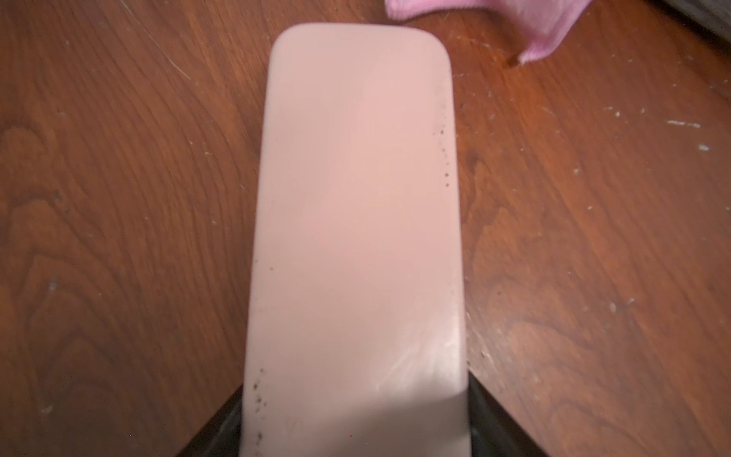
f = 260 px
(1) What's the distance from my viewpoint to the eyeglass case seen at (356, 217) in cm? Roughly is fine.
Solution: 8
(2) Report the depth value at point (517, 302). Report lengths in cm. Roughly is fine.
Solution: 11
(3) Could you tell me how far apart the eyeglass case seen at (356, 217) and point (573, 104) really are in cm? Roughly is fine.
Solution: 13
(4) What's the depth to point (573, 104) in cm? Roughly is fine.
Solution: 13
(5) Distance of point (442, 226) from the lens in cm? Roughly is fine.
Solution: 8
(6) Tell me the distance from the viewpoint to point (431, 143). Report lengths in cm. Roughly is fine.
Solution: 9
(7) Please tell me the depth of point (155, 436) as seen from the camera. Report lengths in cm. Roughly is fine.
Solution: 9
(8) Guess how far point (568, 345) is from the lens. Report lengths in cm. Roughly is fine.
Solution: 11
